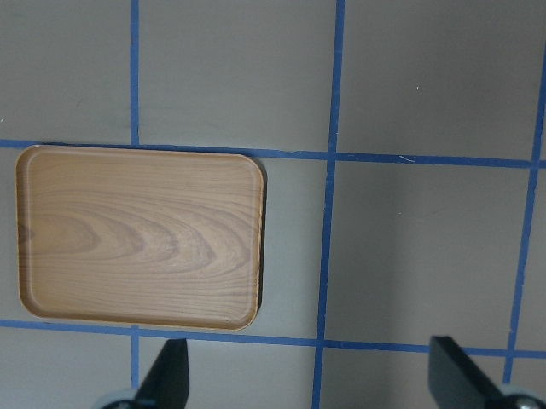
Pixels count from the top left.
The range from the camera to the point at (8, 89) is 49.0 centimeters.
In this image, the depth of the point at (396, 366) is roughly 51.2 centimeters.
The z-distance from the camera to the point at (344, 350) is 51.3 centimeters.
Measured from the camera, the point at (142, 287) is 51.3 centimeters away.
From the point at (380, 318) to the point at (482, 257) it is 14.7 centimeters.
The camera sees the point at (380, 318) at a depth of 50.6 centimeters.
